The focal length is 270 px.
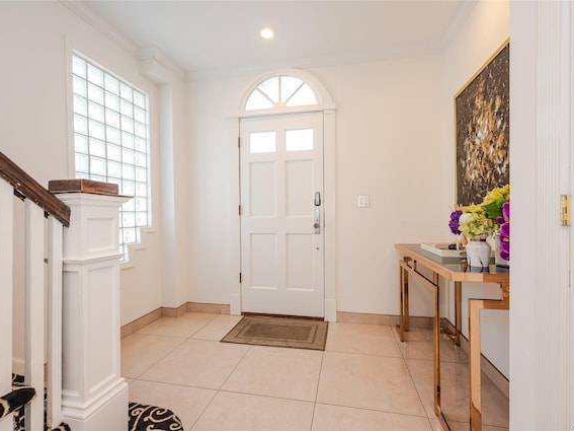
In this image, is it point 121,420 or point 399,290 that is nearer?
point 121,420

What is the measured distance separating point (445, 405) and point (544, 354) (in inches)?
40.3

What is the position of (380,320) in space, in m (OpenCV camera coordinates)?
(0.94, 1.06, 2.70)

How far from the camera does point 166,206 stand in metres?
2.92

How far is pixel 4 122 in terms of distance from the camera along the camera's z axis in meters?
1.61

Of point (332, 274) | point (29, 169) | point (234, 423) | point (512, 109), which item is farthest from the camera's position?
point (332, 274)

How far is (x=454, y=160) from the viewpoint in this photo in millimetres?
2370

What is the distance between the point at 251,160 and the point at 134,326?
6.59ft

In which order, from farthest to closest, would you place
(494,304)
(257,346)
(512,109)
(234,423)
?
1. (257,346)
2. (234,423)
3. (494,304)
4. (512,109)

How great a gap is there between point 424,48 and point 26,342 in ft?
11.3

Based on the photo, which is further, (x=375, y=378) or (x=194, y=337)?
(x=194, y=337)

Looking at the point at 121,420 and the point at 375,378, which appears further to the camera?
the point at 375,378

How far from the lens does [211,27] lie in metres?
2.32

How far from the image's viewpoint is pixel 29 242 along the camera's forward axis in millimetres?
999

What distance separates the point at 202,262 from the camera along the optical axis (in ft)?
10.2

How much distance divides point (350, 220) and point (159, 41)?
2.51 metres

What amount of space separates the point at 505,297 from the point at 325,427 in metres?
1.08

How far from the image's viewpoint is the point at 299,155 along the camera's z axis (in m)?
2.83

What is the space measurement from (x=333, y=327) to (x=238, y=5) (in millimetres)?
2903

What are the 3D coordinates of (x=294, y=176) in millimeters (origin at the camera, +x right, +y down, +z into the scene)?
(76, -409, 2856)

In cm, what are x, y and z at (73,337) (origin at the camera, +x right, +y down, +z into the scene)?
(-88, 50, 110)

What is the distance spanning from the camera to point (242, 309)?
2.99m

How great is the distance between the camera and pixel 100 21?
87.2 inches
